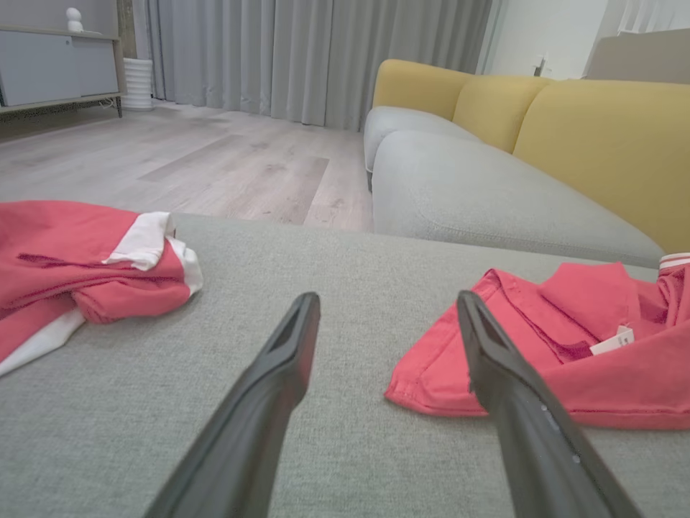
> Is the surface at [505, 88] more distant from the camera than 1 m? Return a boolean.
True
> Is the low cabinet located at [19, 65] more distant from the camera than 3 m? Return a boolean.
False
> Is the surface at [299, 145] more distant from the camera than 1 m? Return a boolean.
True
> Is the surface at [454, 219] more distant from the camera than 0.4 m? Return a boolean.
True
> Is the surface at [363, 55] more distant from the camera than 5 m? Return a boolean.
False
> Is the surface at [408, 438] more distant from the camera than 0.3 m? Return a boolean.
False
